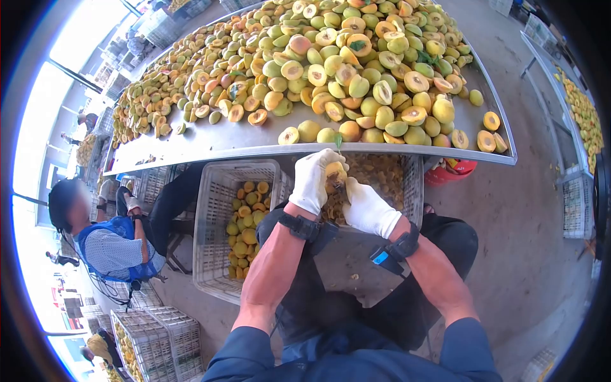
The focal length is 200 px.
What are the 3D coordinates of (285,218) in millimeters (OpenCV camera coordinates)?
(-44, 37, 328)

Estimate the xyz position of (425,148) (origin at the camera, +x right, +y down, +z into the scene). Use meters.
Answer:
(0.258, -0.109, 0.379)

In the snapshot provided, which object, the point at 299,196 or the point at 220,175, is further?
the point at 220,175

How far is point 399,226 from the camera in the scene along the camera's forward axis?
0.30 m

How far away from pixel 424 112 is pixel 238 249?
0.83m

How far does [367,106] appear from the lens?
16.65 inches

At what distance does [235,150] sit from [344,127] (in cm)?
30.7

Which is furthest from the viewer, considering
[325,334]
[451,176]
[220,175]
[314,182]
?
[220,175]

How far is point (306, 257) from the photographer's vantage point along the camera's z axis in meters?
0.38

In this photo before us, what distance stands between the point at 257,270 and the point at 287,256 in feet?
0.20

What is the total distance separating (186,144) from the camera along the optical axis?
610 millimetres

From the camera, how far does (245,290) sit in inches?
12.19

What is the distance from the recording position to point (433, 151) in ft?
1.23

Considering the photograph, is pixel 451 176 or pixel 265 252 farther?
pixel 451 176

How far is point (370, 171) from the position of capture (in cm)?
74.5

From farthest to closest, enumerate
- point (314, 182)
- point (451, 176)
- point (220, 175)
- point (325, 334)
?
point (220, 175), point (451, 176), point (325, 334), point (314, 182)

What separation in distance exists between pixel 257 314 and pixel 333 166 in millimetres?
296

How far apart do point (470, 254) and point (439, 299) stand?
11.6 centimetres

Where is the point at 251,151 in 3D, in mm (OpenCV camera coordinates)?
(-158, -120, 485)

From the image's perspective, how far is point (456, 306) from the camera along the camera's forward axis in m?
0.23

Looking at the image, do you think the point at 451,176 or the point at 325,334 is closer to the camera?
the point at 325,334

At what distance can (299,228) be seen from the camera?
1.075 feet

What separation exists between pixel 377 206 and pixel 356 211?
3.8 centimetres
